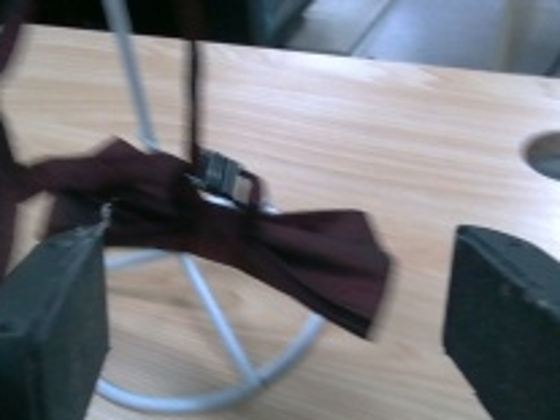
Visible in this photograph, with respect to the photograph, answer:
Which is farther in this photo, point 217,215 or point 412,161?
point 412,161

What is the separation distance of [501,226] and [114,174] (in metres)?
0.207

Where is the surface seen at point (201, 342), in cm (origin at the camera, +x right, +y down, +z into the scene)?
(-3.7, 6.2, 27.2)

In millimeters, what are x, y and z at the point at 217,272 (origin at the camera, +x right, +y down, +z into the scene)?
(-33, 32, 304)

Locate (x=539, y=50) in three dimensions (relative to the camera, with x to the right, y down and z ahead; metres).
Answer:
(0.699, -0.431, 1.673)

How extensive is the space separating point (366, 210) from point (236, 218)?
0.147m

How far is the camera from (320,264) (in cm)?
19.5

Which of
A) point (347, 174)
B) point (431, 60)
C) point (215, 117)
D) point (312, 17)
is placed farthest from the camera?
point (312, 17)

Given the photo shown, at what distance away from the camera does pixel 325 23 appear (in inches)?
81.18

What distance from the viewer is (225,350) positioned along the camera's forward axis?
26.7 centimetres

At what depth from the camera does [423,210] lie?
0.325m

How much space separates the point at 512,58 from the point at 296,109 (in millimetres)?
1379

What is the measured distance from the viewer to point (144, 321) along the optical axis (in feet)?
0.932

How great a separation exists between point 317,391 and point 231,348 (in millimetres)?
42

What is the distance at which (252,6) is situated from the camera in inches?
63.93

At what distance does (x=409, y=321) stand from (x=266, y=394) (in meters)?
0.074

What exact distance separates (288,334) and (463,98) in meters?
0.216

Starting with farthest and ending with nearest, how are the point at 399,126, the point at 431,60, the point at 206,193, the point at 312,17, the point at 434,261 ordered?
the point at 312,17
the point at 431,60
the point at 399,126
the point at 434,261
the point at 206,193

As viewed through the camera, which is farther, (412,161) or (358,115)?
(358,115)

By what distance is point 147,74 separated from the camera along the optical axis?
47.5 centimetres

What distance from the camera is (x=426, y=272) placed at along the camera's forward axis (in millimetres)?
293

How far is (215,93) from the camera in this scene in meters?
0.439

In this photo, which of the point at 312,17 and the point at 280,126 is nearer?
the point at 280,126
